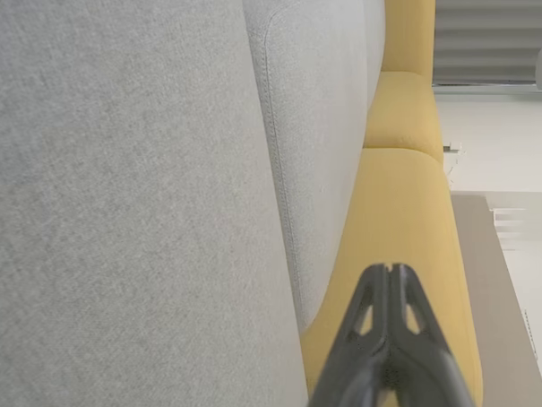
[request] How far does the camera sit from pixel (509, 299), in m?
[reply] Approximately 1.250 m
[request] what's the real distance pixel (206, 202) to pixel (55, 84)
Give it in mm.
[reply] Approximately 131 mm
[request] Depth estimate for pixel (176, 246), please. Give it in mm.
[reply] Approximately 273 mm
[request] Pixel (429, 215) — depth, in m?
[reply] Approximately 1.161 m
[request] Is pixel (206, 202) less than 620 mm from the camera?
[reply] Yes
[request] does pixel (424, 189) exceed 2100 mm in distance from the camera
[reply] No
